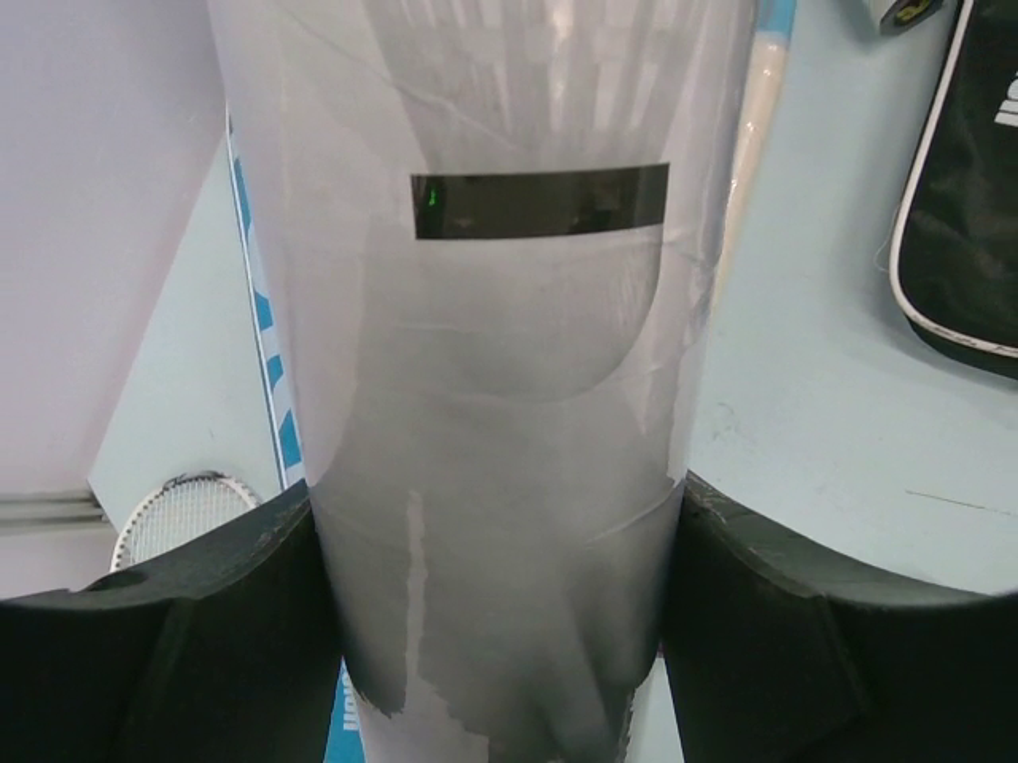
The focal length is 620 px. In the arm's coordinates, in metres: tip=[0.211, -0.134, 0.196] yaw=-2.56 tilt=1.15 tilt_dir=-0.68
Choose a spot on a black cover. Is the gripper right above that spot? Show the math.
Black cover: pixel (956, 237)
Where the gripper would land: (724, 476)
Gap right in the image ~ 0.102 m
Gap up in the image ~ 0.090 m
Image right, in the arm's axes = (cos(yaw), sin(yaw)) = (cos(-2.56), sin(-2.56)) = (-0.836, -0.549)
Image up, in the arm's axes = (-sin(yaw), cos(yaw)) = (0.549, -0.836)
Move = gap right * image right + gap up * image up = 0.102 * (-0.836, -0.549) + 0.090 * (0.549, -0.836) = (-0.036, -0.131) m
Goal = tip + move = (0.211, -0.134) + (-0.036, -0.131) = (0.175, -0.265) m
Distance to move = sqrt((-0.036)**2 + (-0.131)**2) = 0.136 m
Lined up (within 0.02 m)? 0.136 >= 0.02, so no
